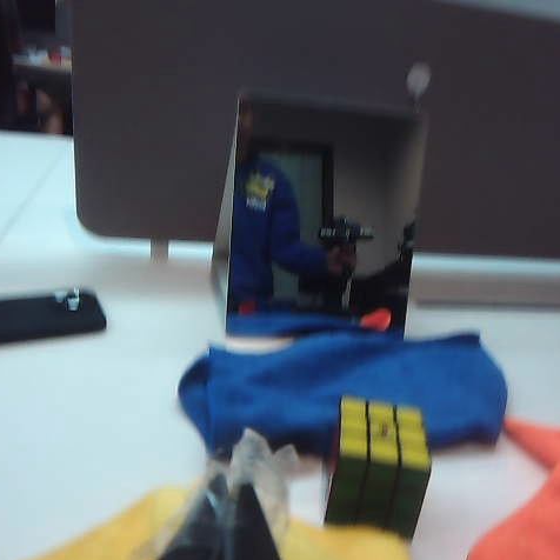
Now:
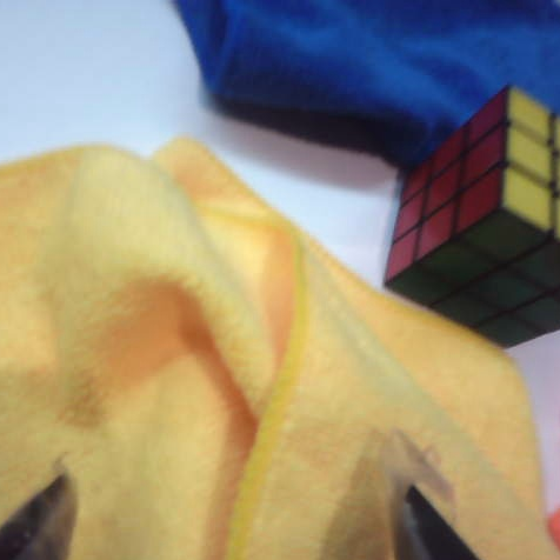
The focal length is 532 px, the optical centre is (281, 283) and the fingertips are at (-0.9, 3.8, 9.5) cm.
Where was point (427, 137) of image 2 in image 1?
[325, 435]
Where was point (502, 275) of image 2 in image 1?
[368, 489]
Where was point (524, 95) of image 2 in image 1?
[350, 398]
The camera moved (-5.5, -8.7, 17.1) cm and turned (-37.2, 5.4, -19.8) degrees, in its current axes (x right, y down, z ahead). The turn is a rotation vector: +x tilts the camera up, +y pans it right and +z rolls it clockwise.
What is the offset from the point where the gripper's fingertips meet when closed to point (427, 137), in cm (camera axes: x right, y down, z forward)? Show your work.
In image 1: (325, 435)
Lens distortion: small
Without the rotation = (325, 435) rotated by (37.2, -5.4, 19.8) degrees = (281, 80)
Parallax in x = 281 - 427 = -146 px
Pixels from centre = 281 - 281 = 0 px
Depth = (focal length × move right - pixels from centre × move ahead) / parallax = (532 × (-5.5) - 0 × 17.1) / (-146) = (-2926 - 0) / (-146) = -2926 / (-146) = 20.0 cm
Right of the camera = (x - centre x) × depth / focal length = (427 - 281) × 20.0 / 532 = 5.5 cm
Down from the camera = (y - centre y) × depth / focal length = (137 - 283) × 20.0 / 532 = -5.5 cm
Offset = (right, down, depth) - fingertips = (5.5, -5.5, 20.0) - (-0.9, 3.8, 9.5) = (6.4, -9.3, 10.5) cm
Between the fingers? no
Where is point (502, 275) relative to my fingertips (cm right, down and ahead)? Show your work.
In image 1: (368, 489)
Lens distortion: small
Without the rotation = (368, 489) rotated by (37.2, -5.4, 19.8) degrees = (302, 145)
Parallax in x = 302 - 502 = -200 px
Pixels from centre = 302 - 281 = 21 px
Depth = (focal length × move right - pixels from centre × move ahead) / parallax = (532 × (-5.5) - 21 × 17.1) / (-200) = (-2926 - 359.1) / (-200) = -3285.1 / (-200) = 16.4 cm
Right of the camera = (x - centre x) × depth / focal length = (502 - 281) × 16.4 / 532 = 6.8 cm
Down from the camera = (y - centre y) × depth / focal length = (275 - 283) × 16.4 / 532 = -0.2 cm
Offset = (right, down, depth) - fingertips = (6.8, -0.2, 16.4) - (-0.9, 3.8, 9.5) = (7.7, -4.0, 6.9) cm
Between the fingers? no
